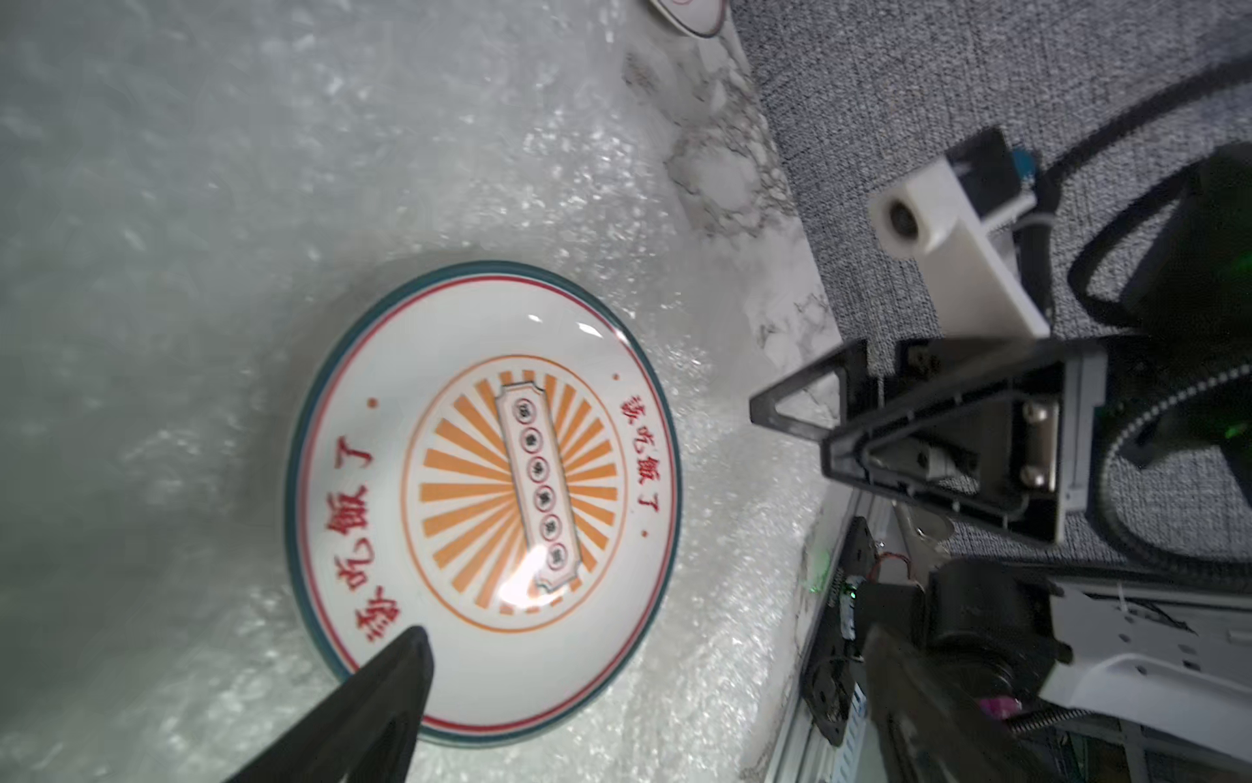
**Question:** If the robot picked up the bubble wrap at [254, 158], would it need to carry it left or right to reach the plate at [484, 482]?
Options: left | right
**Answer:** right

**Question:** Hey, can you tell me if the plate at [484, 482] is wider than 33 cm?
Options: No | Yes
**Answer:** No

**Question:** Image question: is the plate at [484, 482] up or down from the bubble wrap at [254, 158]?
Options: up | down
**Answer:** down

